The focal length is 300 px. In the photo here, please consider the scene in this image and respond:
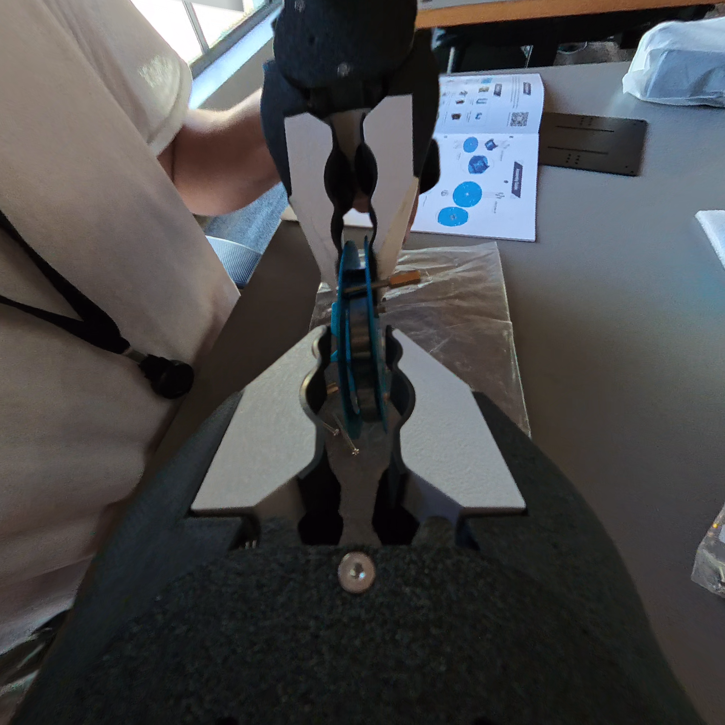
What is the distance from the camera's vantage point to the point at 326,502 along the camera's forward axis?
20.1 centimetres

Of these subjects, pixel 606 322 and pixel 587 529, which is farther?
pixel 606 322

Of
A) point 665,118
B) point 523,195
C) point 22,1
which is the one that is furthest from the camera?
point 665,118

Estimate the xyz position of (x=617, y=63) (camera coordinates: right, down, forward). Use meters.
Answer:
(0.405, -0.474, 0.482)

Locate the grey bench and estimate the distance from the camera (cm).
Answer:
[608, 274], 27.3 cm

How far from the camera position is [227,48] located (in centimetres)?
223.7

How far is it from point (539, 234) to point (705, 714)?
33.7 cm

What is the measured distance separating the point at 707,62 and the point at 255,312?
0.609 m

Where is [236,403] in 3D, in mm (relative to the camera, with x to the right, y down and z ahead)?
(-37, 12, 90)

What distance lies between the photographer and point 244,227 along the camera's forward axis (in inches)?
65.15

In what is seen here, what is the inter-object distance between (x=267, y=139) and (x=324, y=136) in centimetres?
3.1

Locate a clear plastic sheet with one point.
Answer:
(451, 313)

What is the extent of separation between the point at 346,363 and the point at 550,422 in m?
0.159

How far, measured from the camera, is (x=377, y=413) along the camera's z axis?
157 millimetres

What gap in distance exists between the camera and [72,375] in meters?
0.185

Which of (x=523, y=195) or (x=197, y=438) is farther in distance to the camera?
(x=523, y=195)

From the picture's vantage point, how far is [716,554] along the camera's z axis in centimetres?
16.4

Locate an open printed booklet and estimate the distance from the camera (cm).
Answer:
[486, 157], 38.5 cm

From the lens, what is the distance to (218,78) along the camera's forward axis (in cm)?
197.4

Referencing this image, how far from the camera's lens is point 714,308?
0.798 ft
